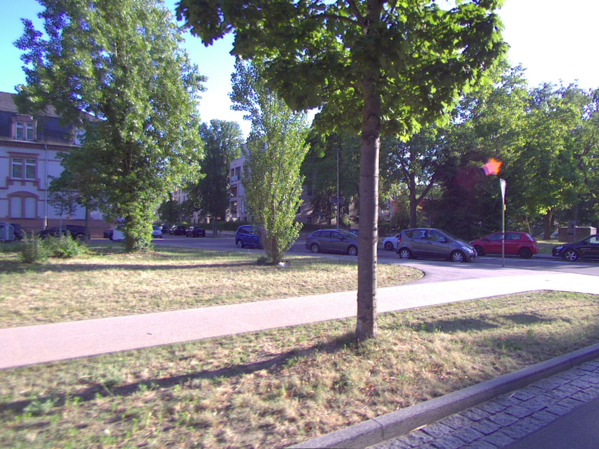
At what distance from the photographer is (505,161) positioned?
2817 centimetres

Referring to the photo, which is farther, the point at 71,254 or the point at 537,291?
the point at 71,254

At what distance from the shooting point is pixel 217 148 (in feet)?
168

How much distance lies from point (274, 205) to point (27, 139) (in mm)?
38481

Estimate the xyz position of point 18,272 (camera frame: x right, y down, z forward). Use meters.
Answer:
(-6.59, 1.10, 8.96)

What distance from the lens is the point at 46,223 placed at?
39.3m

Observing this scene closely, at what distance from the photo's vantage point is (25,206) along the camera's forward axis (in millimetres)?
38764

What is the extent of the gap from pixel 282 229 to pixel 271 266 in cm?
141

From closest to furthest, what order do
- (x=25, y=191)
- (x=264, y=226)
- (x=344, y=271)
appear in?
(x=344, y=271) < (x=264, y=226) < (x=25, y=191)

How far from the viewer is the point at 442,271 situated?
37.6ft

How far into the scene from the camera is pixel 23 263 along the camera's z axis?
33.7 feet

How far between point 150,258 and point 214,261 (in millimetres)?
2960

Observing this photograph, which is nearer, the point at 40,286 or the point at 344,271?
the point at 40,286

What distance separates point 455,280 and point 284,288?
15.7 ft

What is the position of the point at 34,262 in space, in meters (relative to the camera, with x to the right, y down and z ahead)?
(-7.18, 1.01, 10.35)

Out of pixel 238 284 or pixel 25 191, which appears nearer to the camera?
pixel 238 284

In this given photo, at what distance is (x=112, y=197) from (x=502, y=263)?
16.1 metres

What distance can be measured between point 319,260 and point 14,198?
3883cm

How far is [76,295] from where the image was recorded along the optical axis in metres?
7.17

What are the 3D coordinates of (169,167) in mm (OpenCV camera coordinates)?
(-5268, -2247, 15315)

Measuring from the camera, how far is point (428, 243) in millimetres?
17795

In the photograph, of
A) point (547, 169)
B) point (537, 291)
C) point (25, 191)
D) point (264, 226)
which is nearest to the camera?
point (537, 291)

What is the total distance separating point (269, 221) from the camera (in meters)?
11.9
